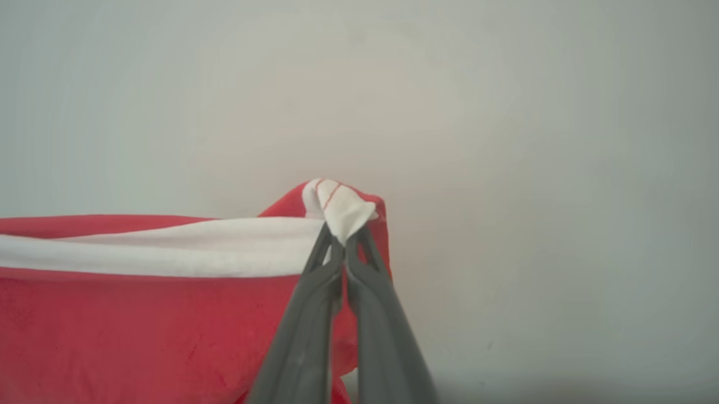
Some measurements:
Camera-wise, point (540, 150) or point (444, 17), which is closer?
Answer: point (540, 150)
Ranking point (647, 110) and point (562, 186) by distance from the camera, which comes out farther?
Answer: point (562, 186)
From the camera, how far is point (574, 7)? Roughly is fine.
Answer: ~263 millimeters
